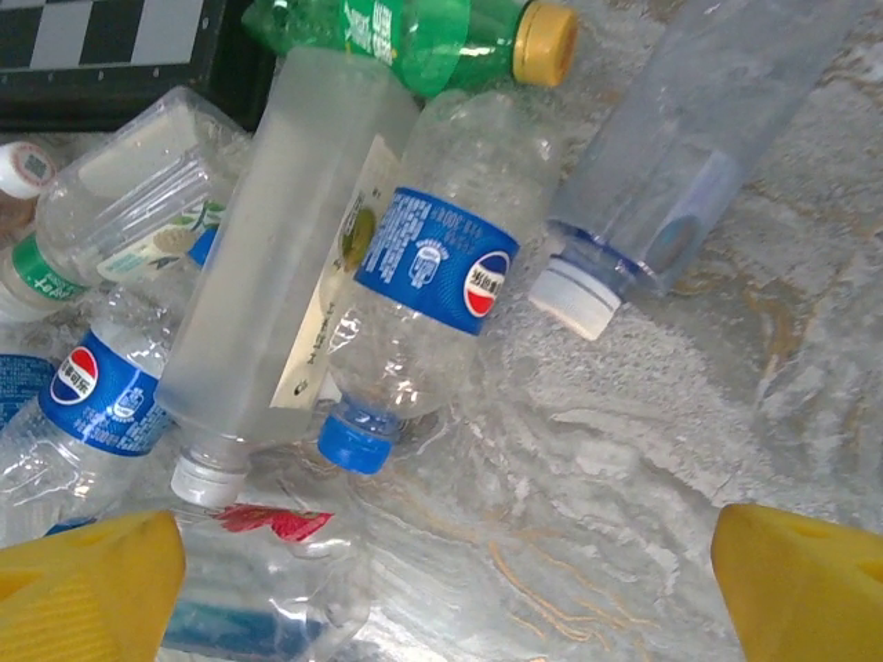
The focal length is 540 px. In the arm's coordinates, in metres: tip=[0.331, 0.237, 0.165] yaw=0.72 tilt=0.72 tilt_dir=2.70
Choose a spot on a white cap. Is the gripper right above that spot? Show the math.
White cap: at (566, 293)
Spot straight below the gripper: (560, 481)
Gap right in the image ≈ 0.012 m
Gap up in the image ≈ 0.069 m
Image right, in the arm's axes = (cos(yaw), sin(yaw)) = (cos(0.72), sin(0.72)) = (0.752, 0.659)
Image up, in the arm's axes = (-sin(yaw), cos(yaw)) = (-0.659, 0.752)
Move = gap right × image right + gap up × image up = 0.012 × (0.752, 0.659) + 0.069 × (-0.659, 0.752) = (-0.036, 0.060) m
New position = tip + move = (0.331, 0.237) + (-0.036, 0.060) = (0.295, 0.297) m
Length of the move = √((-0.036)² + 0.060²) = 0.070 m
Lined up (within 0.02 m)? 0.070 ≥ 0.02, so no
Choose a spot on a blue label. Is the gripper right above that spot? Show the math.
Blue label: at (439, 261)
Spot straight below the gripper: (560, 481)
Gap right in the image ≈ -0.031 m
Gap up in the image ≈ 0.082 m
Image right, in the arm's axes = (cos(yaw), sin(yaw)) = (cos(0.72), sin(0.72)) = (0.752, 0.659)
Image up, in the arm's axes = (-sin(yaw), cos(yaw)) = (-0.659, 0.752)
Move = gap right × image right + gap up × image up = -0.031 × (0.752, 0.659) + 0.082 × (-0.659, 0.752) = (-0.077, 0.041) m
New position = tip + move = (0.331, 0.237) + (-0.077, 0.041) = (0.254, 0.278) m
Length of the move = √((-0.077)² + 0.041²) = 0.087 m
Lined up (within 0.02 m)? 0.087 ≥ 0.02, so no
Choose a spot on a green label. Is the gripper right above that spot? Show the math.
Green label: at (29, 262)
Spot straight below the gripper: (560, 481)
Gap right in the image ≈ -0.258 m
Gap up in the image ≈ 0.113 m
Image right, in the arm's axes = (cos(yaw), sin(yaw)) = (cos(0.72), sin(0.72)) = (0.752, 0.659)
Image up, in the arm's axes = (-sin(yaw), cos(yaw)) = (-0.659, 0.752)
Move = gap right × image right + gap up × image up = -0.258 × (0.752, 0.659) + 0.113 × (-0.659, 0.752) = (-0.268, -0.085) m
New position = tip + move = (0.331, 0.237) + (-0.268, -0.085) = (0.063, 0.152) m
Length of the move = √((-0.268)² + (-0.085)²) = 0.281 m
Lined up (within 0.02 m)? 0.281 ≥ 0.02, so no
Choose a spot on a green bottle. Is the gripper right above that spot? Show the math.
Green bottle: at (439, 44)
Spot straight below the gripper: (560, 481)
Gap right in the image ≈ -0.031 m
Gap up in the image ≈ 0.177 m
Image right, in the arm's axes = (cos(yaw), sin(yaw)) = (cos(0.72), sin(0.72)) = (0.752, 0.659)
Image up, in the arm's axes = (-sin(yaw), cos(yaw)) = (-0.659, 0.752)
Move = gap right × image right + gap up × image up = -0.031 × (0.752, 0.659) + 0.177 × (-0.659, 0.752) = (-0.140, 0.113) m
New position = tip + move = (0.331, 0.237) + (-0.140, 0.113) = (0.191, 0.350) m
Length of the move = √((-0.140)² + 0.113²) = 0.180 m
Lined up (within 0.02 m)? 0.180 ≥ 0.02, so no
